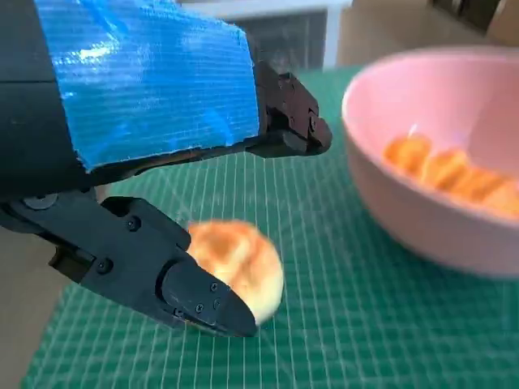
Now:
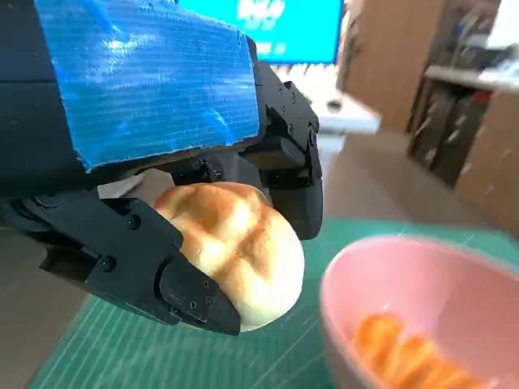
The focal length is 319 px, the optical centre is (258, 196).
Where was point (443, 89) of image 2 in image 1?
out of view
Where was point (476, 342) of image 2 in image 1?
[511, 151]
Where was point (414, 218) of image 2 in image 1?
hidden
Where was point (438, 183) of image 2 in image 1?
[465, 28]
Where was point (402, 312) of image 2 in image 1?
[430, 138]
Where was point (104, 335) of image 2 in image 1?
hidden
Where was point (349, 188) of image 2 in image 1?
[363, 52]
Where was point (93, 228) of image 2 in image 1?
on the gripper
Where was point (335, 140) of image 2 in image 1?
out of view
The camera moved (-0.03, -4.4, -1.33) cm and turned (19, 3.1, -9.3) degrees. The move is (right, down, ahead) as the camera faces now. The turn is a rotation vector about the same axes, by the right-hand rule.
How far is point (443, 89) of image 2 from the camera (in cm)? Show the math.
Same point in image 1: out of view, so can't triangulate
Estimated depth ≈ 265.2 cm
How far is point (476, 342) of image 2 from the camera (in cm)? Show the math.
Same point in image 1: (511, 151)
Lens distortion: small
Without the rotation = (511, 151) rotated by (-19, -3.1, 9.3) degrees = (486, 297)
Parallax in y = 297 - 342 = -45 px
Pixels from centre = 297 - 196 = 101 px
Depth = (focal length × move down - pixels from centre × move ahead) / parallax = (319 × (-4.4) - 101 × (-1.33)) / (-45) = (-1403.6 - (-134.33)) / (-45) = -1269.27 / (-45) = 28.2 cm
